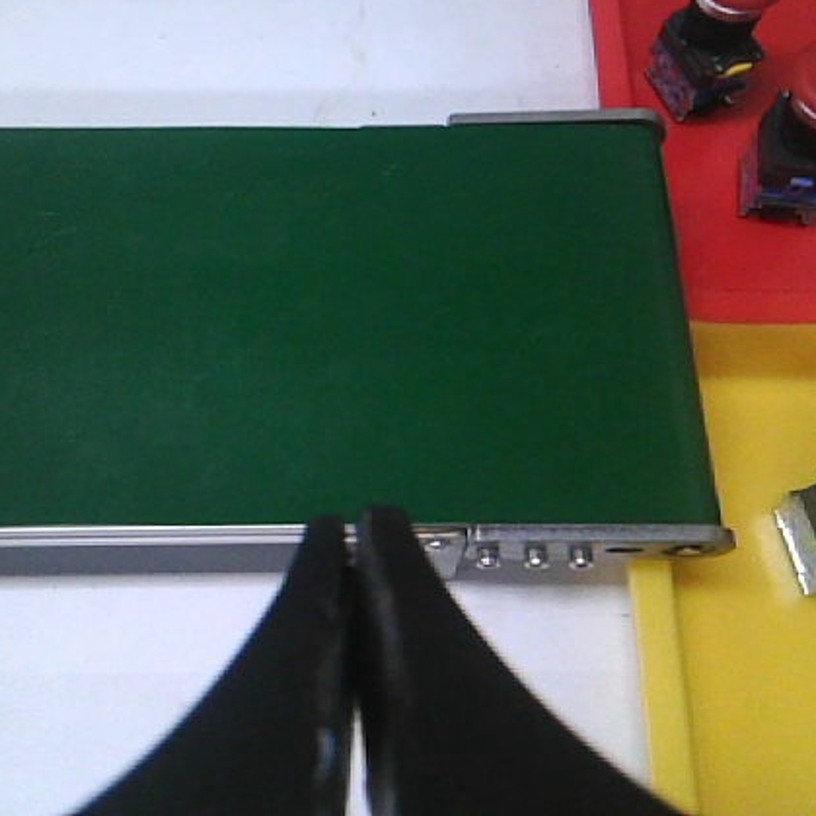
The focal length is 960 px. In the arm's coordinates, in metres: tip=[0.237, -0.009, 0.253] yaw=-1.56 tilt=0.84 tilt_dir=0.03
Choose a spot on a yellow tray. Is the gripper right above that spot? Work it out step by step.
Yellow tray: pixel (791, 704)
Spot straight below the gripper: (394, 749)
Offset right in the image ≈ 0.135 m
Offset up in the image ≈ 0.013 m
Image right, in the arm's axes = (cos(yaw), sin(yaw)) = (cos(-1.56), sin(-1.56)) = (0.011, -1.000)
Image up, in the arm's axes = (-sin(yaw), cos(yaw)) = (1.000, 0.011)
Move = offset right × image right + offset up × image up = 0.135 × (0.011, -1.000) + 0.013 × (1.000, 0.011) = (0.014, -0.135) m
Goal = tip + move = (0.237, -0.009) + (0.014, -0.135) = (0.251, -0.144) m
Length of the move = √(0.014² + (-0.135)²) = 0.136 m
Lined up (within 0.02 m)? 0.136 ≥ 0.02, so no
